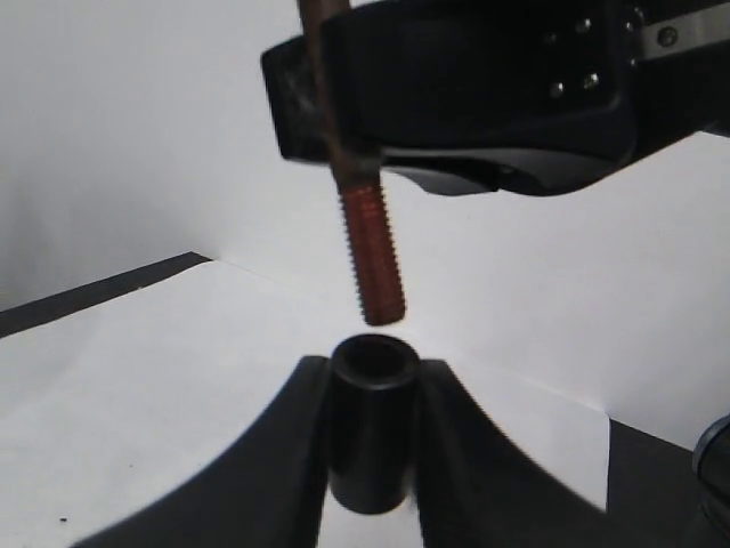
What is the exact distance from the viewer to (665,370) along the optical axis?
67.0cm

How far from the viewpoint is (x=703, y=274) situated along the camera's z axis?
62.5 cm

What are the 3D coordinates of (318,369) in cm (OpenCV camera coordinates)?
(-0.9, 2.3, 10.9)

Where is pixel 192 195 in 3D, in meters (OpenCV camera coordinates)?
(-0.268, -0.083, 0.870)

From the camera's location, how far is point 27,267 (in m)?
1.05

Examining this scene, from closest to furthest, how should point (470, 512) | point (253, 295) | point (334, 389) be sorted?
point (470, 512), point (334, 389), point (253, 295)

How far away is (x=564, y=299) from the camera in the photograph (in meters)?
0.69

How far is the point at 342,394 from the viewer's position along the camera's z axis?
0.10 meters

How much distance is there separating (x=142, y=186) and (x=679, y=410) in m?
0.81

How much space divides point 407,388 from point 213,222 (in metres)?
0.81

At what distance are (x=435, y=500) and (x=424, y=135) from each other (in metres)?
0.06

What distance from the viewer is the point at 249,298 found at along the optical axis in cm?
79.9

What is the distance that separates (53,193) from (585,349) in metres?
0.88

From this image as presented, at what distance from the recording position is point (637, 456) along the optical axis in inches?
25.17

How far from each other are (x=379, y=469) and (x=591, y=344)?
65.4cm

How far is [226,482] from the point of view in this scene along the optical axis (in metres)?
0.07

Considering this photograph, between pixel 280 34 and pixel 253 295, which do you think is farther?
pixel 253 295

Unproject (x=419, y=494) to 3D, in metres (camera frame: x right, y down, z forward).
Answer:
(0.010, 0.047, 0.108)

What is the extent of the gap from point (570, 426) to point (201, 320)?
0.46 m

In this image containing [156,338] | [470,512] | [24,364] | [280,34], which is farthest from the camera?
[280,34]

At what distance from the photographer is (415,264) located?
0.76 m

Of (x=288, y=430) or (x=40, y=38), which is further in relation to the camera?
(x=40, y=38)

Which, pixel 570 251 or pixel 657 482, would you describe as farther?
pixel 570 251
